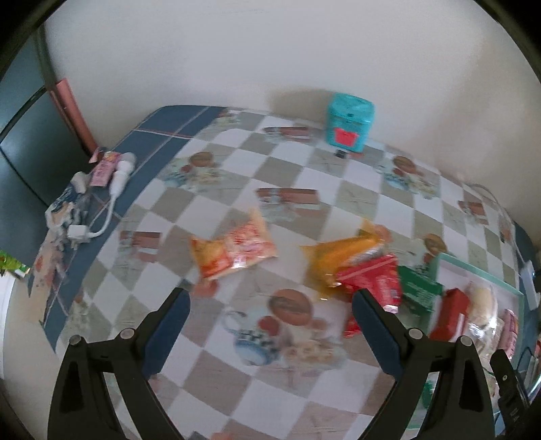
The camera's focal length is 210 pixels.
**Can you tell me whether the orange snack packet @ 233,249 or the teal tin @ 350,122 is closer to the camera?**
The orange snack packet

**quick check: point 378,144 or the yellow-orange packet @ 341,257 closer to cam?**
The yellow-orange packet @ 341,257

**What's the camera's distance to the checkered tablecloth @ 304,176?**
12.6 inches

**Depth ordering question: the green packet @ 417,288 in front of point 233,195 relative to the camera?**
Yes

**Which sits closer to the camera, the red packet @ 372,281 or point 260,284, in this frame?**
The red packet @ 372,281

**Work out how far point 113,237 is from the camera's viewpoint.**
11.2 inches

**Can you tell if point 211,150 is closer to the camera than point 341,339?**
No

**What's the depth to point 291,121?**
15.9 inches

